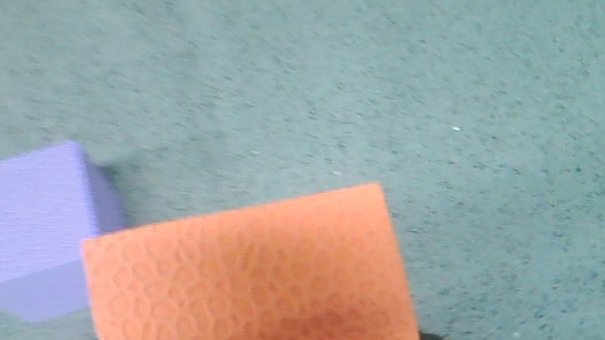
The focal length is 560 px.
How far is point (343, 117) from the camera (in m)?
0.327
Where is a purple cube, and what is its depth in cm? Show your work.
Location: (30, 206)
Opposite edges: (17, 156), (62, 313)
Apparent size = √((62 - 17)² + (313 - 156)²) = 163 px
Physical size ≈ 8.1 cm
Distance = focal length × physical size / apparent size = 560 × 8.1 / 163 = 27.8 cm
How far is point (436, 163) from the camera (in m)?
0.311
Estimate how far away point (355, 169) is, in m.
0.315
